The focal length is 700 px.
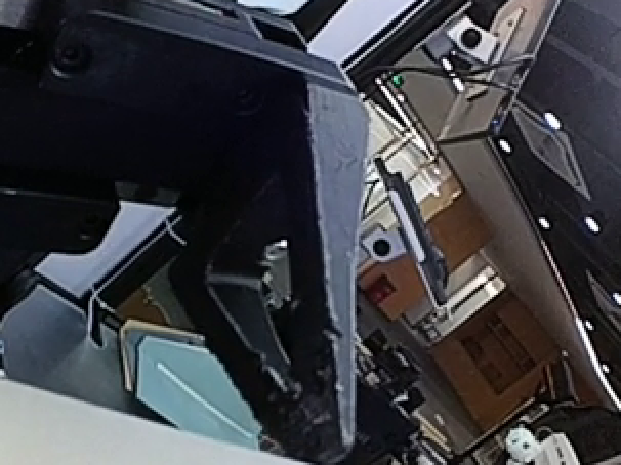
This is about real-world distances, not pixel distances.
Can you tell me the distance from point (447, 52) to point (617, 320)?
17.842ft

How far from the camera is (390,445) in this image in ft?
13.27

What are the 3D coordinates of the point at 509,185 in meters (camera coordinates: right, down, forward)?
(1.770, -0.441, 6.116)

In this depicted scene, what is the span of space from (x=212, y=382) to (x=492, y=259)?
525.2cm

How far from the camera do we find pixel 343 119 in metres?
0.15

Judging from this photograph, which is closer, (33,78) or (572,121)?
(33,78)

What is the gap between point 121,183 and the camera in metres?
0.17

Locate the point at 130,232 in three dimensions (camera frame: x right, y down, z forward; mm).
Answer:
(-217, -1, 830)

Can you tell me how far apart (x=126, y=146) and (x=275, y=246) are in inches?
1.85

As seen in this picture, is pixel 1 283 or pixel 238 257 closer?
pixel 238 257

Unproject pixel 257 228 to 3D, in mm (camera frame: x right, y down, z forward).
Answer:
(-12, -1, 162)

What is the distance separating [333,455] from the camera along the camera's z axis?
0.405 ft

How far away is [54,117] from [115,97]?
0.64 inches

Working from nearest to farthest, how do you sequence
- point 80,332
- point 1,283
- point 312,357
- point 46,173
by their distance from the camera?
point 312,357 → point 46,173 → point 1,283 → point 80,332

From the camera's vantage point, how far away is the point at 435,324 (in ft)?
18.60

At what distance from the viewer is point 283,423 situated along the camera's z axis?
135mm

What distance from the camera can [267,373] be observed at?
0.14m

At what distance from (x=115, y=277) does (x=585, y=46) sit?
418.6cm

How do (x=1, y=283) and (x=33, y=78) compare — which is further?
(x=1, y=283)

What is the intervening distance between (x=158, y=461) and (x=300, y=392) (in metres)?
0.04

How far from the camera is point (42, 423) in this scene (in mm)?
97

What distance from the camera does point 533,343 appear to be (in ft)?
18.45

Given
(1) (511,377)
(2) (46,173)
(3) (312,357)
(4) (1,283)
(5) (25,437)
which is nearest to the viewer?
(5) (25,437)
